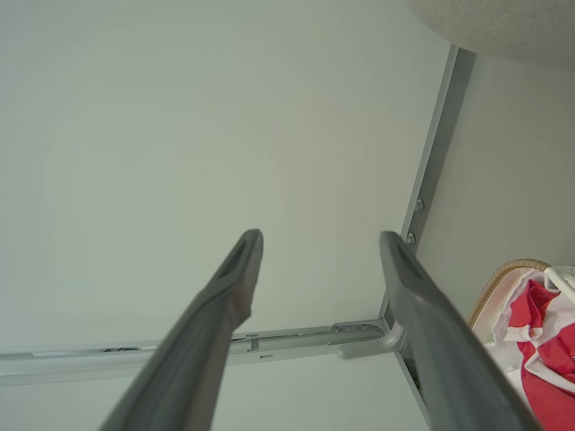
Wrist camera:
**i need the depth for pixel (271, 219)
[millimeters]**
approximately 724 millimeters

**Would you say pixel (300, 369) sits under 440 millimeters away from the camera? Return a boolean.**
false

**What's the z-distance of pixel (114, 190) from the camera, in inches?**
approximately 24.8 inches

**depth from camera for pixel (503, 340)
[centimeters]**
approximately 42.3 centimeters

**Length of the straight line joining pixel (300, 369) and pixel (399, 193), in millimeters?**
approximately 526 millimeters

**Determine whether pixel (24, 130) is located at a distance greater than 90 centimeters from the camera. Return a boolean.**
false

